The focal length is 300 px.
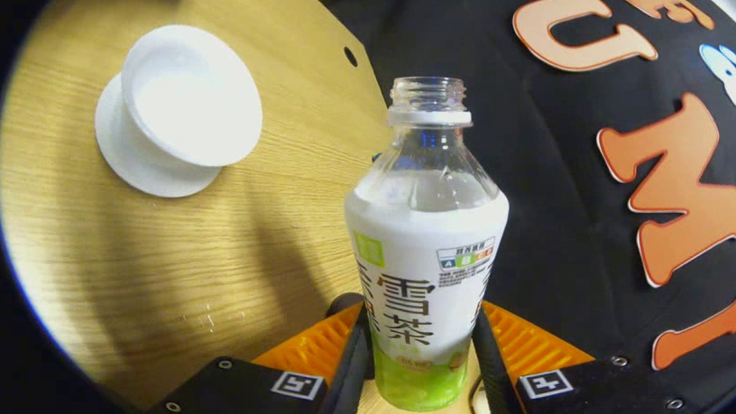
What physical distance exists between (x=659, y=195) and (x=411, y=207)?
55.0cm

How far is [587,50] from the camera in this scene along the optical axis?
38.8 cm

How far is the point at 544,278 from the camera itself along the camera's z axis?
443mm

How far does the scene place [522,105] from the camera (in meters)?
0.467

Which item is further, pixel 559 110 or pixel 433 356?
pixel 559 110

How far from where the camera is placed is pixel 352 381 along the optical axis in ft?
0.277

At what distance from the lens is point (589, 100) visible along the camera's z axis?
39.3cm

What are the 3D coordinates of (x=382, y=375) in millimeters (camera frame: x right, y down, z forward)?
(3, 103, 131)

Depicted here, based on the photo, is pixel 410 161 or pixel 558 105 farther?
pixel 558 105

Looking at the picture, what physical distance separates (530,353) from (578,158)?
19.16 inches

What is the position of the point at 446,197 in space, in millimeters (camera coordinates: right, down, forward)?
(22, -3, 80)

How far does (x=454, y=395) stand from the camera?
13.2 centimetres

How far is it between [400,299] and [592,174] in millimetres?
498

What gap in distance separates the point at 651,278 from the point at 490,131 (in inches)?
18.35

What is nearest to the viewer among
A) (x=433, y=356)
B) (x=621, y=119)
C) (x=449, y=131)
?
(x=449, y=131)

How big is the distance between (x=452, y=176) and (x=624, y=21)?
0.787 m

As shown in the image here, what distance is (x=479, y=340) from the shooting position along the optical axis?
0.105 m

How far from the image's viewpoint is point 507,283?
19.04 inches

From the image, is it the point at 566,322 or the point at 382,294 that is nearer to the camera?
the point at 382,294

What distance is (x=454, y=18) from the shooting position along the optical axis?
1.772 ft

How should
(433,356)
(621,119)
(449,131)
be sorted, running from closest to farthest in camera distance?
(449,131)
(433,356)
(621,119)

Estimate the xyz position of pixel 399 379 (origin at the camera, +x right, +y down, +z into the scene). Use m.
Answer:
(0.011, 0.100, 0.122)

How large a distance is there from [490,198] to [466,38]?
25.41 inches
